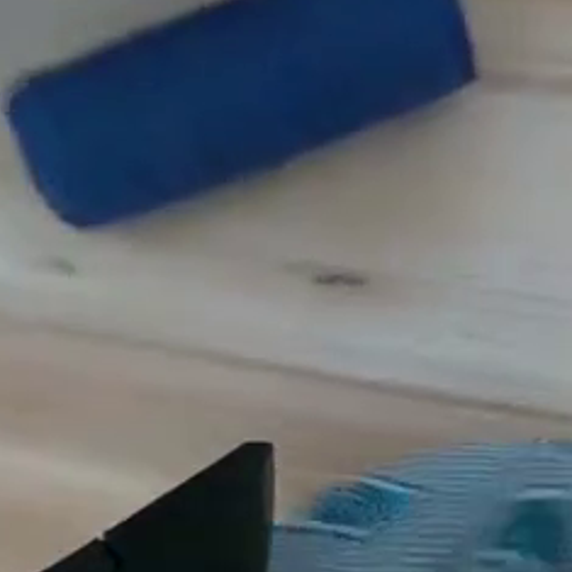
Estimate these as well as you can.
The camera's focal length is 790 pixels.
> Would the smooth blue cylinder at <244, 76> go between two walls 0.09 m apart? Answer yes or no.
yes
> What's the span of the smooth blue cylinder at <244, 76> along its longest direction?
approx. 0.107 m
